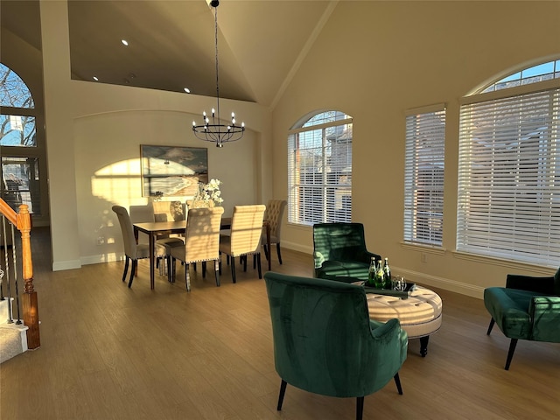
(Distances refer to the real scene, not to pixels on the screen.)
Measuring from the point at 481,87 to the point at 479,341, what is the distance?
9.52 feet

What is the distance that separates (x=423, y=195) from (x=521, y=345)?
2.33 metres

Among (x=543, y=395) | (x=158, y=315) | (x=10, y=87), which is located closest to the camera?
(x=543, y=395)

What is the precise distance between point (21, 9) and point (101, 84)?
125 inches

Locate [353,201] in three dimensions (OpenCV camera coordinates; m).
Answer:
(1.23, -0.14, 6.27)

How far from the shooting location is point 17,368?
290cm

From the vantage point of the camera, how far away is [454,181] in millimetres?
4707

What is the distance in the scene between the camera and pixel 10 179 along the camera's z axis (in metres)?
11.0

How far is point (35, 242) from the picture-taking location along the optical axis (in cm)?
876

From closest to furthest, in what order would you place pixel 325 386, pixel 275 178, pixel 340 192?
pixel 325 386, pixel 340 192, pixel 275 178

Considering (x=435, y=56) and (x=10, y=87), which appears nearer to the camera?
(x=435, y=56)

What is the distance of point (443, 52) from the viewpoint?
4.73 m

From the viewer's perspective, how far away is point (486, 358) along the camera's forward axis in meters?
3.00

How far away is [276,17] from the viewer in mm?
6250

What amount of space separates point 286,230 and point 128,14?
502 cm

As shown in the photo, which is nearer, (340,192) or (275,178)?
(340,192)

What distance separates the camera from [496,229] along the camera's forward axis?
436 cm

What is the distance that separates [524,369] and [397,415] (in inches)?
49.2

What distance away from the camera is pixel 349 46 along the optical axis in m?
6.10

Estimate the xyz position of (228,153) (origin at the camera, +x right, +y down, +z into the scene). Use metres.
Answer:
(-1.10, -1.21, 8.02)

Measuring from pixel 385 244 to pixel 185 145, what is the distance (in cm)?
428

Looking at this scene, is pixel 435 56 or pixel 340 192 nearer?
pixel 435 56

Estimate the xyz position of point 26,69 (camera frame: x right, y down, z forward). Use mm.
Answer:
(-7247, -4018, 10688)
